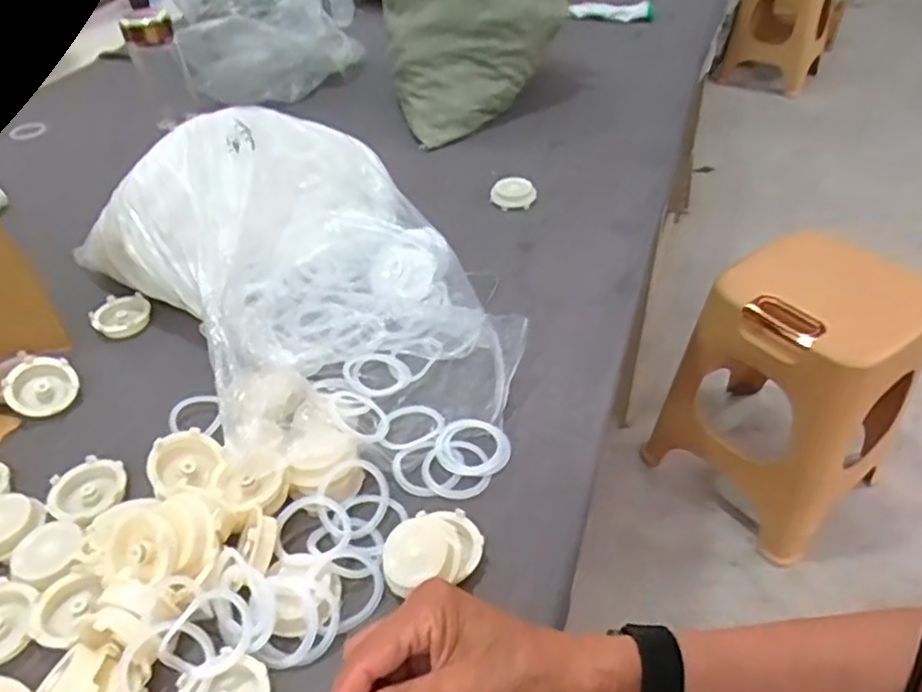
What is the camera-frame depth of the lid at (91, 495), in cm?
54.3
